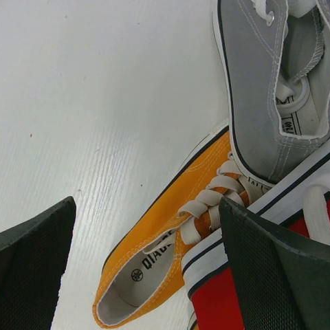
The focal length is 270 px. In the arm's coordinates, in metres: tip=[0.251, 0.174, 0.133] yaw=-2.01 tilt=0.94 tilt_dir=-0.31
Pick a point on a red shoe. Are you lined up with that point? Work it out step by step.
Red shoe: at (218, 298)
Where the gripper would land if it went straight down: (164, 195)
Offset right in the image ≈ 0.040 m
Offset up in the image ≈ -0.062 m
Image right, in the arm's axes = (cos(yaw), sin(yaw)) = (cos(-2.01), sin(-2.01)) = (-0.425, -0.905)
Image up, in the arm's axes = (-sin(yaw), cos(yaw)) = (0.905, -0.425)
Move = offset right × image right + offset up × image up = 0.040 × (-0.425, -0.905) + (-0.062) × (0.905, -0.425) = (-0.073, -0.010) m
Goal = tip + move = (0.251, 0.174) + (-0.073, -0.010) = (0.178, 0.164) m
Length of the move = √((-0.073)² + (-0.010)²) = 0.074 m
Lined up (within 0.02 m)? 0.074 ≥ 0.02, so no
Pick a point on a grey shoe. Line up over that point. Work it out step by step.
Grey shoe: at (260, 96)
Where the gripper would land if it went straight down: (164, 195)
Offset right in the image ≈ 0.072 m
Offset up in the image ≈ 0.068 m
Image right, in the arm's axes = (cos(yaw), sin(yaw)) = (cos(-2.01), sin(-2.01)) = (-0.425, -0.905)
Image up, in the arm's axes = (-sin(yaw), cos(yaw)) = (0.905, -0.425)
Move = offset right × image right + offset up × image up = 0.072 × (-0.425, -0.905) + 0.068 × (0.905, -0.425) = (0.031, -0.094) m
Goal = tip + move = (0.251, 0.174) + (0.031, -0.094) = (0.282, 0.080) m
Length of the move = √(0.031² + (-0.094)²) = 0.099 m
Lined up already (within 0.02 m)? 0.099 ≥ 0.02, so no
